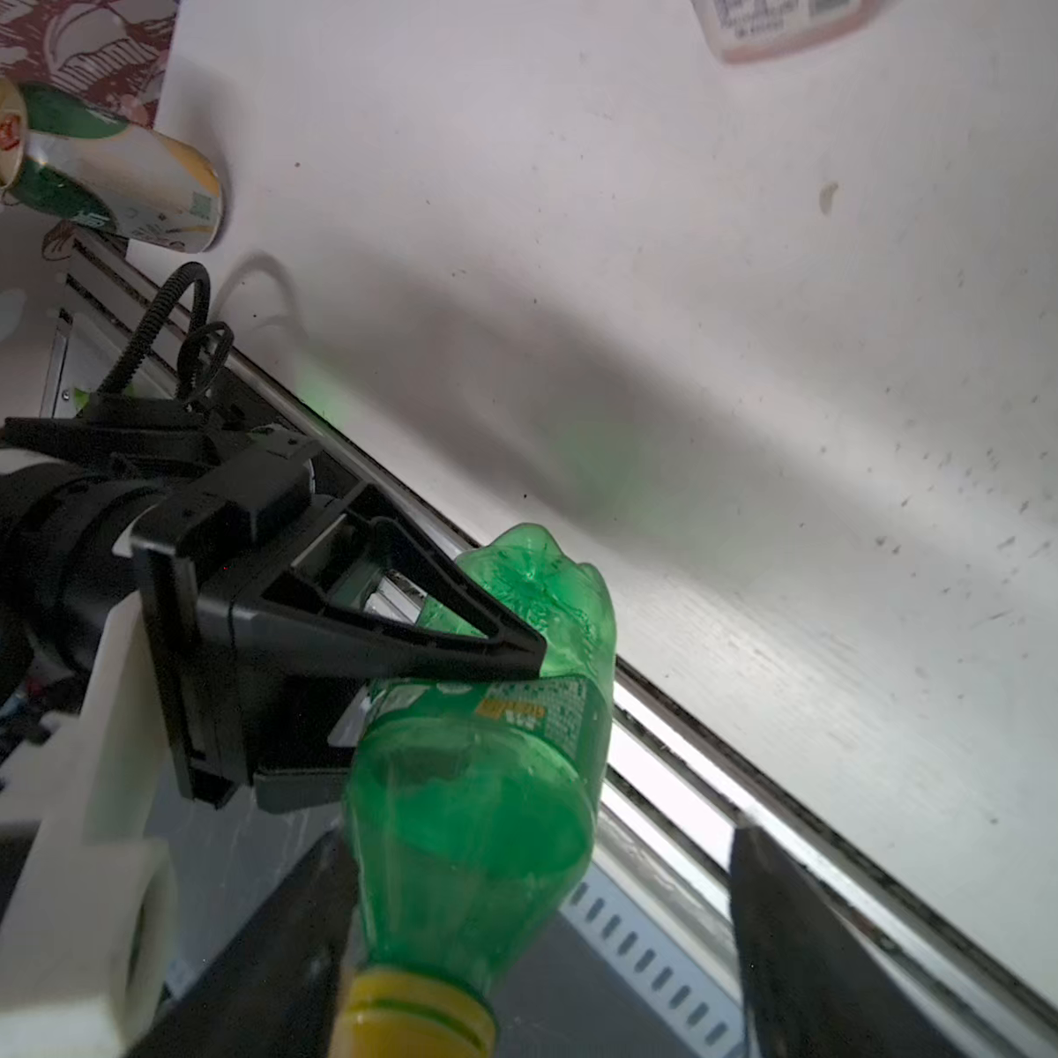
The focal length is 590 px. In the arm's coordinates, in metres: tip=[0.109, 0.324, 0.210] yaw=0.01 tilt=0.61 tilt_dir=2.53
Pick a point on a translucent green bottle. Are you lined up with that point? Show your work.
Translucent green bottle: at (481, 805)
Spot straight below the gripper: (768, 590)
Error right in the picture ≈ -0.030 m
Error up in the picture ≈ -0.013 m
Picture right, in the arm's axes = (cos(yaw), sin(yaw)) = (cos(0.01), sin(0.01)) = (1.000, 0.010)
Picture up, in the arm's axes = (-sin(yaw), cos(yaw)) = (-0.010, 1.000)
Move = error right × picture right + error up × picture up = -0.030 × (1.000, 0.010) + (-0.013) × (-0.010, 1.000) = (-0.030, -0.013) m
Goal = tip + move = (0.109, 0.324) + (-0.030, -0.013) = (0.079, 0.311) m
Distance to move = √((-0.030)² + (-0.013)²) = 0.033 m
Lined up (within 0.02 m)? 0.033 ≥ 0.02, so no
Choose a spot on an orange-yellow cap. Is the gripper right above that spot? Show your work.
Orange-yellow cap: at (412, 1012)
Spot straight below the gripper: (768, 590)
Error right in the picture ≈ -0.024 m
Error up in the picture ≈ -0.033 m
Picture right, in the arm's axes = (cos(yaw), sin(yaw)) = (cos(0.01), sin(0.01)) = (1.000, 0.010)
Picture up, in the arm's axes = (-sin(yaw), cos(yaw)) = (-0.010, 1.000)
Move = error right × picture right + error up × picture up = -0.024 × (1.000, 0.010) + (-0.033) × (-0.010, 1.000) = (-0.024, -0.033) m
Goal = tip + move = (0.109, 0.324) + (-0.024, -0.033) = (0.085, 0.291) m
Distance to move = √((-0.024)² + (-0.033)²) = 0.041 m
Lined up (within 0.02 m)? 0.041 ≥ 0.02, so no
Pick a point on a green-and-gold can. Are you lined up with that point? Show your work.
Green-and-gold can: at (105, 166)
Spot straight below the gripper: (768, 590)
Error right in the picture ≈ -0.361 m
Error up in the picture ≈ 0.210 m
Picture right, in the arm's axes = (cos(yaw), sin(yaw)) = (cos(0.01), sin(0.01)) = (1.000, 0.010)
Picture up, in the arm's axes = (-sin(yaw), cos(yaw)) = (-0.010, 1.000)
Move = error right × picture right + error up × picture up = -0.361 × (1.000, 0.010) + 0.210 × (-0.010, 1.000) = (-0.363, 0.206) m
Goal = tip + move = (0.109, 0.324) + (-0.363, 0.206) = (-0.254, 0.530) m
Distance to move = √((-0.363)² + 0.206²) = 0.417 m
Lined up (within 0.02 m)? 0.417 ≥ 0.02, so no
